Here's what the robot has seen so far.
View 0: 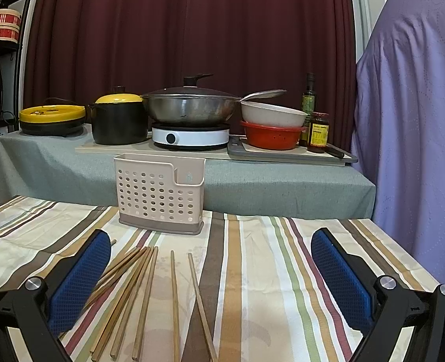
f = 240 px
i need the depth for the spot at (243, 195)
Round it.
0.64 meters
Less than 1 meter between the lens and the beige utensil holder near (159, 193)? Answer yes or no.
yes
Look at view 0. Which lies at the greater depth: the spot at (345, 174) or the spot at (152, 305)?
the spot at (345, 174)
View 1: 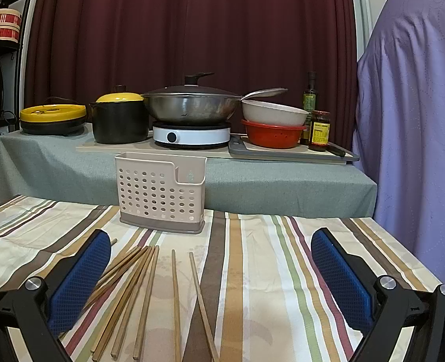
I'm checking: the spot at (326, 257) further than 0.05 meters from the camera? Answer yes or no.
yes
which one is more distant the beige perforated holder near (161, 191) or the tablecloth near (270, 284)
the beige perforated holder
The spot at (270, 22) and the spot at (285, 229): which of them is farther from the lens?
the spot at (270, 22)
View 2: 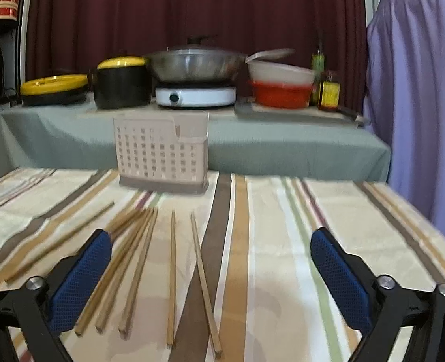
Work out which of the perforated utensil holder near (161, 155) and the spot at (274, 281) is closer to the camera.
the spot at (274, 281)
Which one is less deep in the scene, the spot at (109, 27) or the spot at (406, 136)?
the spot at (406, 136)
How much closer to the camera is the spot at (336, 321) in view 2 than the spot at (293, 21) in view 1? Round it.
0.75 meters
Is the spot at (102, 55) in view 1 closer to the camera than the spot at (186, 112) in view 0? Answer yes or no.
no
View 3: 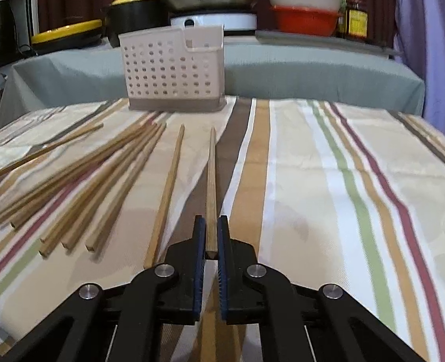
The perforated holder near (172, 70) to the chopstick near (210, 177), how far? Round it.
0.25 meters
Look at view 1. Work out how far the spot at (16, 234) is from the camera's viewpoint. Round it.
0.37 meters
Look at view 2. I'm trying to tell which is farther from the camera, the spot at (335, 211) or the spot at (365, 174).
the spot at (365, 174)
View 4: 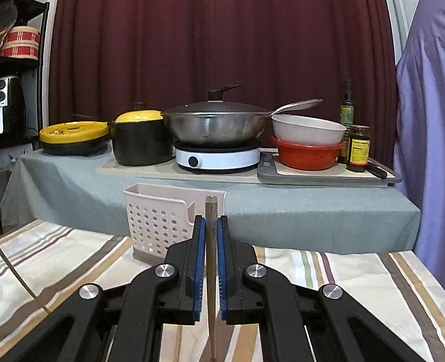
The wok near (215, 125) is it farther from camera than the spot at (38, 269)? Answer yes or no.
yes
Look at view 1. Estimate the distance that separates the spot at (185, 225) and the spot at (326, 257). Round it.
0.41 meters
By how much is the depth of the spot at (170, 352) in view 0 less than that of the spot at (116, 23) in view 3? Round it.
0.38 meters
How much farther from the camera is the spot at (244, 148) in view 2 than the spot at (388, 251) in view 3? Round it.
0.44 meters
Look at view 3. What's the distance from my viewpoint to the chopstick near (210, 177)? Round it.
0.22 meters
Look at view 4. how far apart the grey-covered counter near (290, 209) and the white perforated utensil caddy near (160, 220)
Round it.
0.29 meters
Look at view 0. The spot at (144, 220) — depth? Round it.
0.49 meters
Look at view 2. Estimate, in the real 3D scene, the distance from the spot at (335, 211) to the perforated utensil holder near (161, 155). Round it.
0.34 meters
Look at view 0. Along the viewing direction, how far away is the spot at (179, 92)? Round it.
0.67 meters
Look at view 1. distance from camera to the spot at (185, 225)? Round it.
0.49 meters
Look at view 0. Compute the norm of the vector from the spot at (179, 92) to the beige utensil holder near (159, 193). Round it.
0.34 meters
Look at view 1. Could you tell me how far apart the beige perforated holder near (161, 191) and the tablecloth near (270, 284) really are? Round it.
0.27 meters
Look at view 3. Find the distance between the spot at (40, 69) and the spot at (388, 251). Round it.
0.96 meters
